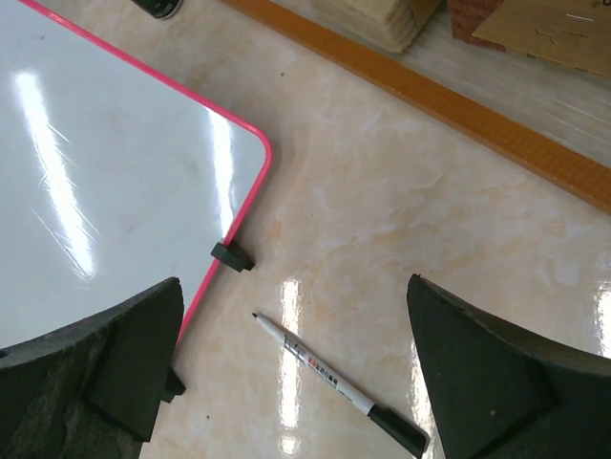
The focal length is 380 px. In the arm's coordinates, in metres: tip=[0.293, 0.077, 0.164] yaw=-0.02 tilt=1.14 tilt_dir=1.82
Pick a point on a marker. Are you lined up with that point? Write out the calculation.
Marker: pixel (397, 427)
Where the gripper would land if lowered straight down: (398, 293)
Offset right in the image ≈ -0.002 m
Offset up in the image ≈ -0.093 m
Image right, in the arm's axes = (cos(yaw), sin(yaw)) = (cos(-0.02), sin(-0.02)) = (1.000, -0.020)
Image up, in the arm's axes = (-sin(yaw), cos(yaw)) = (0.020, 1.000)
Move = offset right · image right + offset up · image up = -0.002 · (1.000, -0.020) + (-0.093) · (0.020, 1.000) = (-0.004, -0.093) m
Goal = tip + move = (0.293, 0.077) + (-0.004, -0.093) = (0.289, -0.016) m
Distance to move = √((-0.004)² + (-0.093)²) = 0.093 m
Lined up (within 0.02 m)? 0.093 ≥ 0.02, so no
